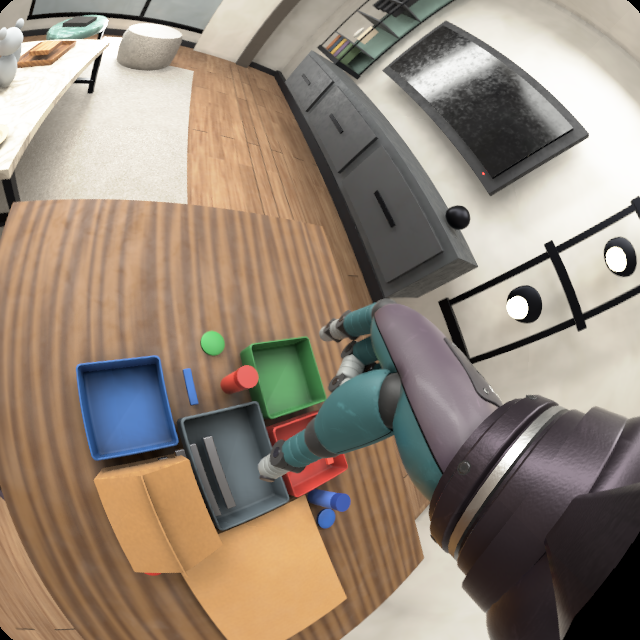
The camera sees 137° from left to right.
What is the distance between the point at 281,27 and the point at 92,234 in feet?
15.33

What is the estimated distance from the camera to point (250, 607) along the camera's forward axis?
250mm

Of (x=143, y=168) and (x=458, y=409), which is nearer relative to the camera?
(x=458, y=409)

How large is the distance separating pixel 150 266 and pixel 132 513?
39.5 centimetres

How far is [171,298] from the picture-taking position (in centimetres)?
42.1

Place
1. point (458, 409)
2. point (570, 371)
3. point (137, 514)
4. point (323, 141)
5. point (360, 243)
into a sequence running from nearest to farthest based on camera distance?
point (458, 409) → point (137, 514) → point (570, 371) → point (323, 141) → point (360, 243)

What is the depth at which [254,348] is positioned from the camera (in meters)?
0.47

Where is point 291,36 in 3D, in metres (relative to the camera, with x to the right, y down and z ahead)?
(-0.444, -4.413, 2.454)

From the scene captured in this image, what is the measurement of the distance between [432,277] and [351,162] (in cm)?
87.0

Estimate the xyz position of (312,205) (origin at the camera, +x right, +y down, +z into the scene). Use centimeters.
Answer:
(-6.5, -99.2, 217.3)

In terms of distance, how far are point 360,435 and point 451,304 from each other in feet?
5.57

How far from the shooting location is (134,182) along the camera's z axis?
1163mm

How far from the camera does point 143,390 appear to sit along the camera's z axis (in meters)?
0.34

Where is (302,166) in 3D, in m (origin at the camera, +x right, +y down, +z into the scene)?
(-0.173, -1.518, 2.344)

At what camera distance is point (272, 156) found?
2107 mm

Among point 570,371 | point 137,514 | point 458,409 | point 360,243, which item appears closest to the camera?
point 458,409

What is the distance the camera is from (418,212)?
1157 mm

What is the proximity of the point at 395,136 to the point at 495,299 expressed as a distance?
1262mm

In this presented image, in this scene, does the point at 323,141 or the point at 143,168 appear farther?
the point at 323,141

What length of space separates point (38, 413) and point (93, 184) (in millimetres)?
1469

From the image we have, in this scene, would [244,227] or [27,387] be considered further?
[244,227]

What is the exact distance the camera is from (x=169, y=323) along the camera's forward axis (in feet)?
1.33

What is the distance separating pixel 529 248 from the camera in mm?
1289
